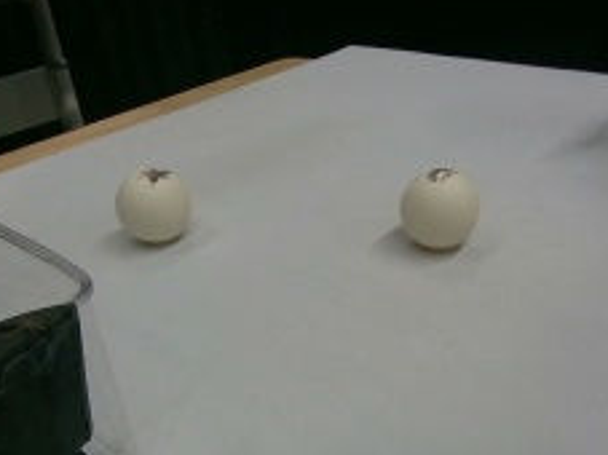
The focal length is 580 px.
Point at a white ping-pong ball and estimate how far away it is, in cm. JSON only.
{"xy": [437, 199], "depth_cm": 28.2}
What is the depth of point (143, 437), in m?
0.207
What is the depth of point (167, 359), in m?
0.241
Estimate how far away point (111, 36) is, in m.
1.908
